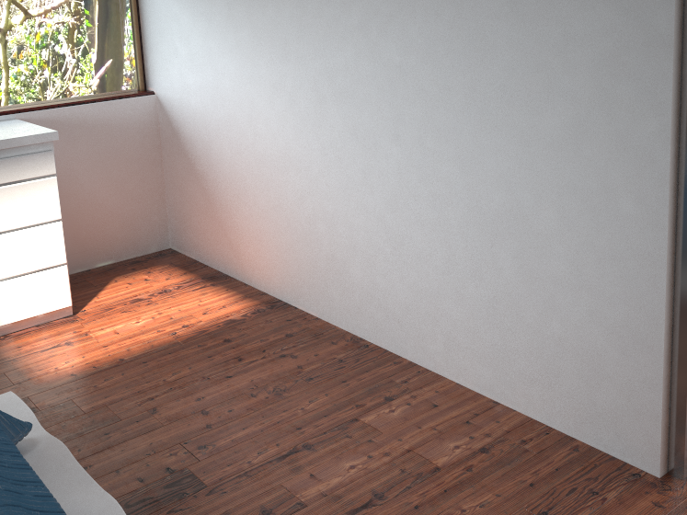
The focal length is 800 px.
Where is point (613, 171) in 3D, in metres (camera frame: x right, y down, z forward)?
(0.77, -0.25, 2.31)

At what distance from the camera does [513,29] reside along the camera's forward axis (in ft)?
8.00

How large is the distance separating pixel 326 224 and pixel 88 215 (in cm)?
157

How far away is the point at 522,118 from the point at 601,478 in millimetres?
1080

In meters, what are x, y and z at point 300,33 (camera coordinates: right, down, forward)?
(-0.18, -0.93, 3.25)

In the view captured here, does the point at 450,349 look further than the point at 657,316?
Yes

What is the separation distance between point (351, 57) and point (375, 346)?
1.17 meters

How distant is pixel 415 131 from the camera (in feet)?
9.44

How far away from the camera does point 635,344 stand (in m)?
2.42

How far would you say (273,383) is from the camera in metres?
3.09

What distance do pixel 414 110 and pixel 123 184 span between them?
2126mm

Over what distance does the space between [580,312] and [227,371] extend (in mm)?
1369

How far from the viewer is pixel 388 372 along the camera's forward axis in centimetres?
314

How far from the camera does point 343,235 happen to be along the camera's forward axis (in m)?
3.36

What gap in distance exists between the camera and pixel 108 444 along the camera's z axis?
8.95ft

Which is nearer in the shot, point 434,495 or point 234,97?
point 434,495

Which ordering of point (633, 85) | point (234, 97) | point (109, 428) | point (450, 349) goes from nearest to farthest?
1. point (633, 85)
2. point (109, 428)
3. point (450, 349)
4. point (234, 97)

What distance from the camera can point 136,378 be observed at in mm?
3162

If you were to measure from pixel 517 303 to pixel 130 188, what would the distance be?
2493 mm

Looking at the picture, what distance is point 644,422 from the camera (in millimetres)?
2473

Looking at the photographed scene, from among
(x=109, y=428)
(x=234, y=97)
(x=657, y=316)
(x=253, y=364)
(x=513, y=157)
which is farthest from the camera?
(x=234, y=97)

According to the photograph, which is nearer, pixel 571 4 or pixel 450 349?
pixel 571 4

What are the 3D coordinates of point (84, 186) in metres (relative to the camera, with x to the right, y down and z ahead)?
(-1.39, -0.38, 4.23)
